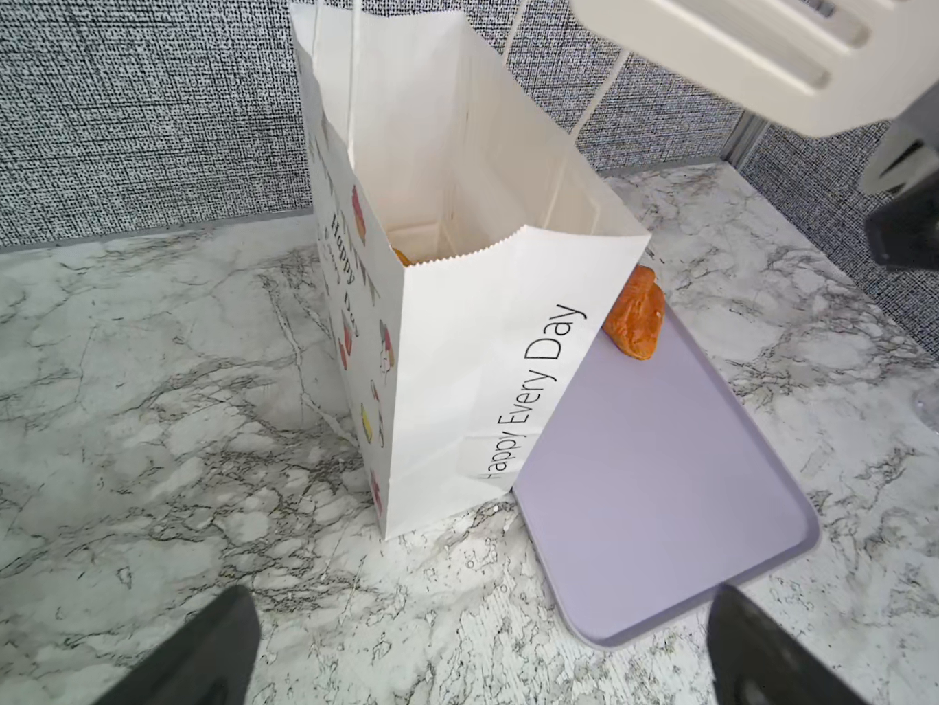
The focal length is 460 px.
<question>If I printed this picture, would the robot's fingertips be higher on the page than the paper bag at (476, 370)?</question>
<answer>no</answer>
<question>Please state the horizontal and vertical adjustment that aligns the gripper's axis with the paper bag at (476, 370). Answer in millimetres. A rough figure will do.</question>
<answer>2 mm to the right, 26 mm down</answer>
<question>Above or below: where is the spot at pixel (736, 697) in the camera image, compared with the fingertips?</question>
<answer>below</answer>
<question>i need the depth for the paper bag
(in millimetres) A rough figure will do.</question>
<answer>234 mm</answer>
